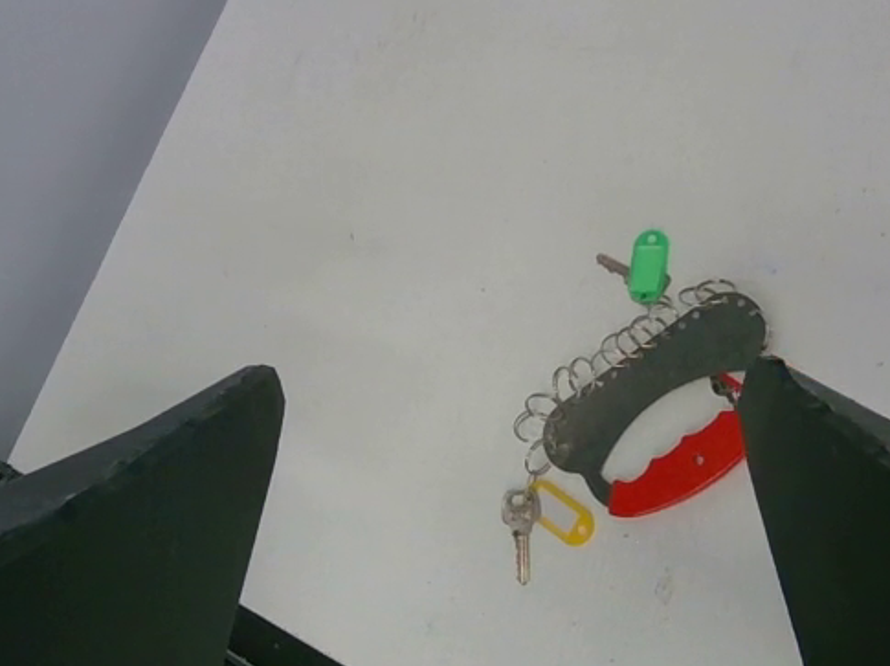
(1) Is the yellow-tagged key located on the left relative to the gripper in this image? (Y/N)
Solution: N.
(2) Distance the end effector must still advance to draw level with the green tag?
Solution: About 25.1 centimetres.
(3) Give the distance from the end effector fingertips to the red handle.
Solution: About 31.7 centimetres.
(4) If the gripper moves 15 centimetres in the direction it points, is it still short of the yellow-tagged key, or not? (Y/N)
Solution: N.
